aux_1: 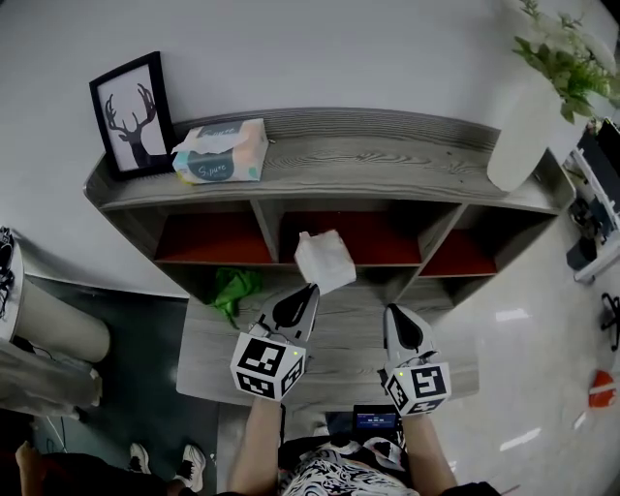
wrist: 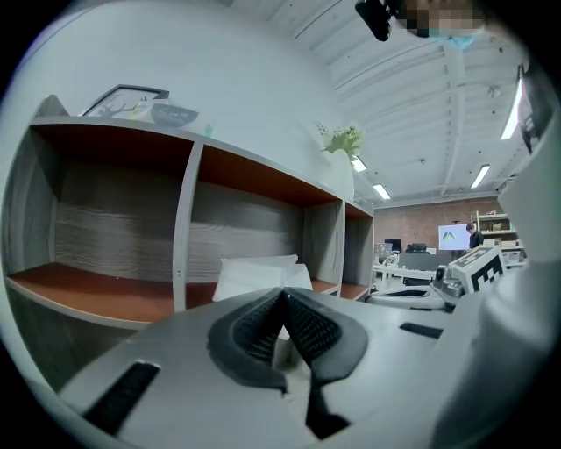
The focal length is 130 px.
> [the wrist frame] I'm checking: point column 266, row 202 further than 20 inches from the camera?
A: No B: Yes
A
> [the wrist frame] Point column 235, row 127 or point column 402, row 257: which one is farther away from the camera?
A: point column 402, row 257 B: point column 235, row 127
A
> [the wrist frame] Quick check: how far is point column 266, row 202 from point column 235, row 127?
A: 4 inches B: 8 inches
B
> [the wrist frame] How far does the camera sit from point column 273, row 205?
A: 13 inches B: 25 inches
A
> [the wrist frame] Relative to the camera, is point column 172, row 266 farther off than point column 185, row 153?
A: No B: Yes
B
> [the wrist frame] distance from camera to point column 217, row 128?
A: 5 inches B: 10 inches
B
